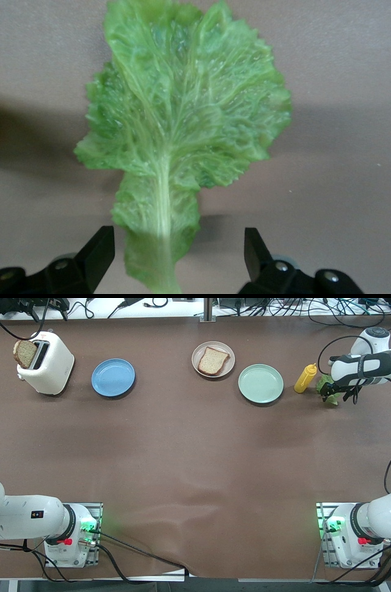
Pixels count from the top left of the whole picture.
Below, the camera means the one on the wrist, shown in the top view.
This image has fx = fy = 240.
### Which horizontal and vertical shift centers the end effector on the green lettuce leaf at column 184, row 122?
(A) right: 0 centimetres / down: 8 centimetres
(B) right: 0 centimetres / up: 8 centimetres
(B) right: 0 centimetres / up: 8 centimetres

